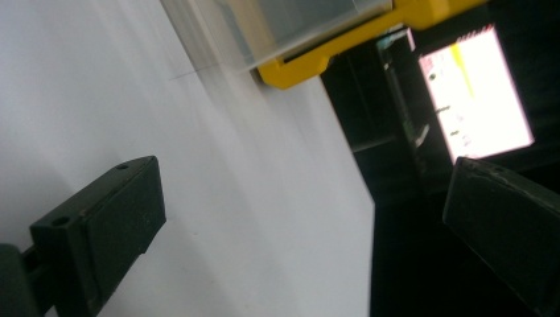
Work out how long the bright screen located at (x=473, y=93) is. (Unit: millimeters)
616 millimeters.
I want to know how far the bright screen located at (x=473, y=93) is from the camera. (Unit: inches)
58.0 inches.
